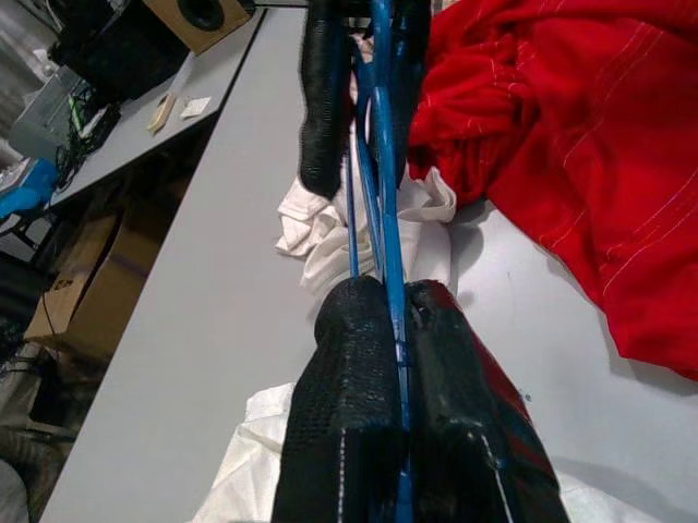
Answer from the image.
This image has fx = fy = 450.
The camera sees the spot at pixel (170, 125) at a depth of 101.1 centimetres.
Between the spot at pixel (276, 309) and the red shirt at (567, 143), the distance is 29.9 centimetres.
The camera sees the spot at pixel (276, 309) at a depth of 45.2 centimetres.
